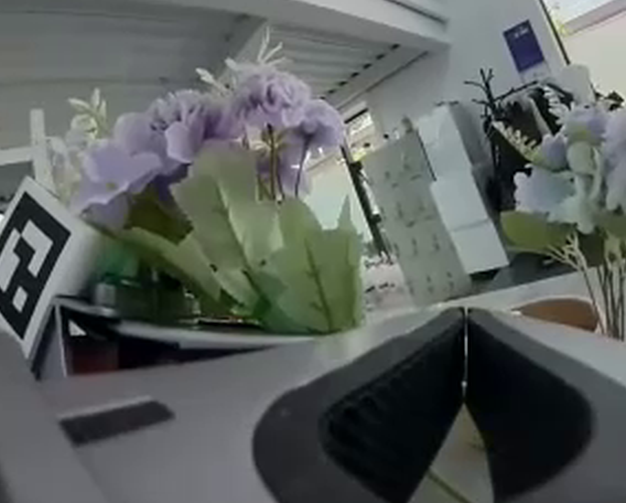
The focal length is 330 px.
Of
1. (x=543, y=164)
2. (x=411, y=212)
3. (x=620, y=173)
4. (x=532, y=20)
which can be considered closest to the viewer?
(x=620, y=173)

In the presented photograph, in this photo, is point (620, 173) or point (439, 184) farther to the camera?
point (439, 184)

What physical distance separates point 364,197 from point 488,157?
2.354m

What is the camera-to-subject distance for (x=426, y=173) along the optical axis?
3.331 metres

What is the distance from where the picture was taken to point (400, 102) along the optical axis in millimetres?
3741

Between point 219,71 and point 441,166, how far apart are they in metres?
2.311

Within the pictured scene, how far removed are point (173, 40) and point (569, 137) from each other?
124.92 inches

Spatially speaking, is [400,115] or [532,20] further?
[400,115]

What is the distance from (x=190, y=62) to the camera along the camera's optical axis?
291.9 cm

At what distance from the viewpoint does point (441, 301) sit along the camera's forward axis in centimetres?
380.7

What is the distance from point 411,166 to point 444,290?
1474 millimetres

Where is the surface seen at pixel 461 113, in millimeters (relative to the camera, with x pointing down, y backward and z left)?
(-1367, -2944, -1437)

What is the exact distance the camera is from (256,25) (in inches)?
88.62

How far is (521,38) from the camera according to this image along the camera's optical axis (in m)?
2.365

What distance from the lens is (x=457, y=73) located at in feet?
9.937

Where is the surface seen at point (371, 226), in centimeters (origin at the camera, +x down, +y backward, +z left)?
(-37.3, -524.2, -87.5)

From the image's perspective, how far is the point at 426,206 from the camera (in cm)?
348.6

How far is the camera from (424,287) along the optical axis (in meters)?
3.953

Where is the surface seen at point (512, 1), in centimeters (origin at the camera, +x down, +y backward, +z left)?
(-247.6, -227.2, -181.3)

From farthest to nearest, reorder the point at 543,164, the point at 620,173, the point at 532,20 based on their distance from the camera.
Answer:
1. the point at 532,20
2. the point at 543,164
3. the point at 620,173

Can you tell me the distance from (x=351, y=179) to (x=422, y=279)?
6.742 ft

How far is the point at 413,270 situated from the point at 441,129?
1.758 m

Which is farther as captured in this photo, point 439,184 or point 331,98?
point 331,98
